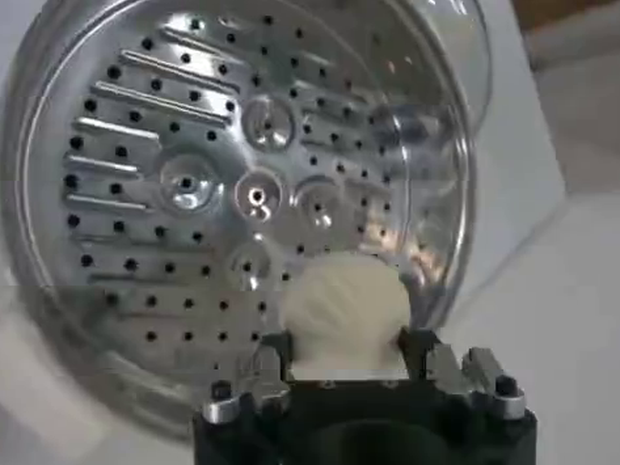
1. Estimate the camera's range to the surface at column 581, row 121. I need it in cm. Number only.
102.0
2. How far apart are the surface at column 154, row 425 and the surface at column 581, row 121 in real space, point to point? I need it in cm. Number only.
116.0
3. Check whether the surface at column 454, row 75 lies at a greater depth than the surface at column 611, row 256. Return a boolean.
false
4. which is nearer, the surface at column 473, row 218 or the surface at column 154, row 425
surface at column 154, row 425
5. Is the surface at column 329, row 117 nearer the camera than the surface at column 36, row 231, or is it the reverse?
surface at column 36, row 231
